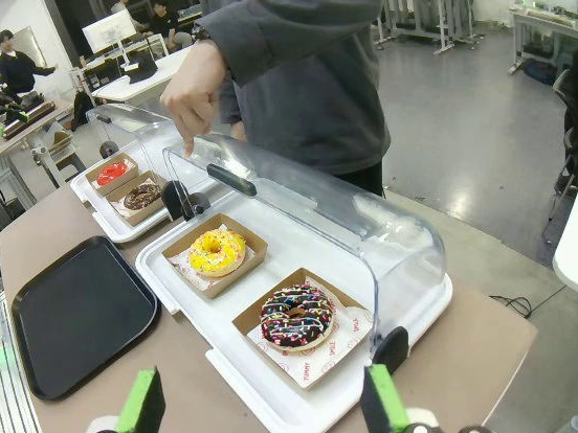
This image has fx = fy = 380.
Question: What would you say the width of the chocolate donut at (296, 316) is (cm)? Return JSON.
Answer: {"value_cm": 8.9}

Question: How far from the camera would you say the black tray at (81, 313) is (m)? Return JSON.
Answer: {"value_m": 0.630}

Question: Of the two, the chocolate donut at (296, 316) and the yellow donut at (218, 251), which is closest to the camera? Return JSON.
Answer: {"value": "chocolate donut"}

